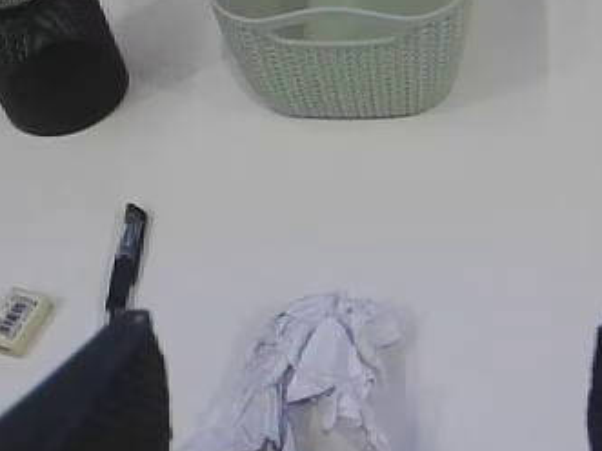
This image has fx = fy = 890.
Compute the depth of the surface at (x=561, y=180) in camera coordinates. 19.5 in
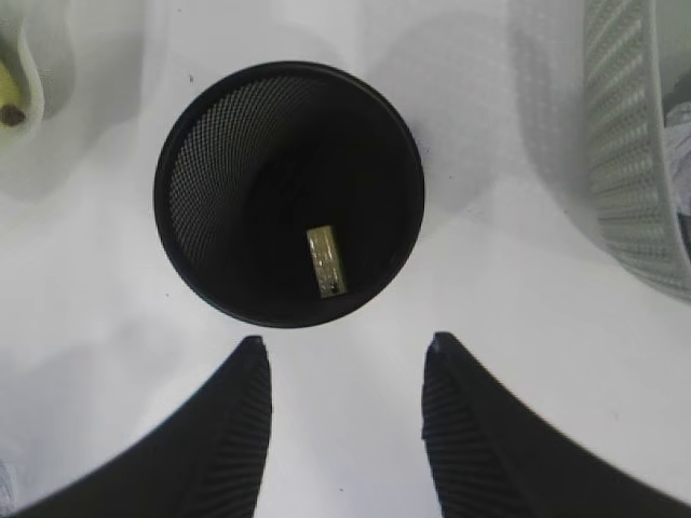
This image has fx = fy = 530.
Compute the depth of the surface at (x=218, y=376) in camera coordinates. 3.8 in
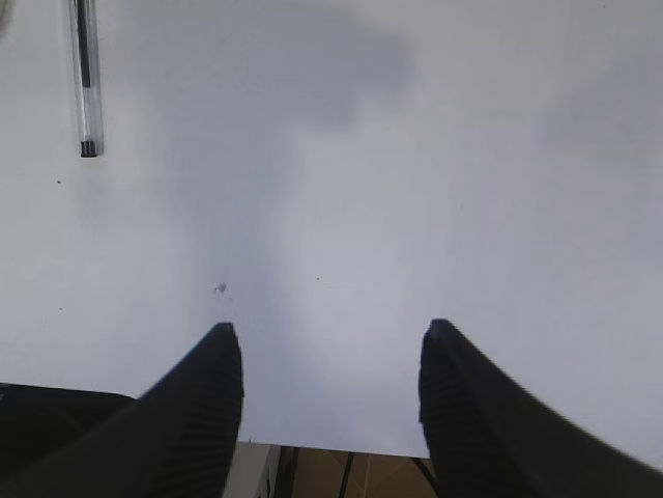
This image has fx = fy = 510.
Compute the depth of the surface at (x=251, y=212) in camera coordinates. 11.5 in
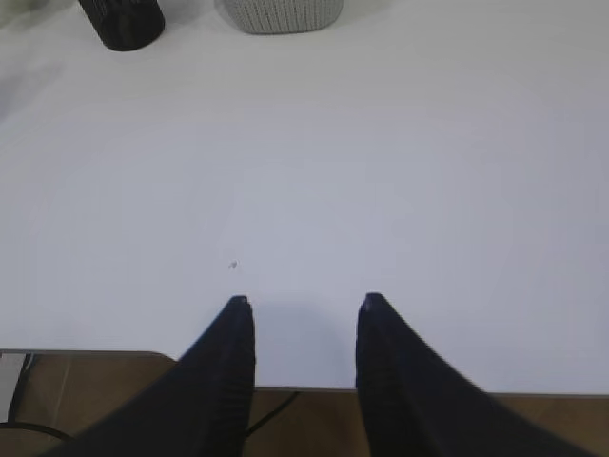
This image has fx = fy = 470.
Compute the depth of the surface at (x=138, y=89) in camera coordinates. 20.4 in
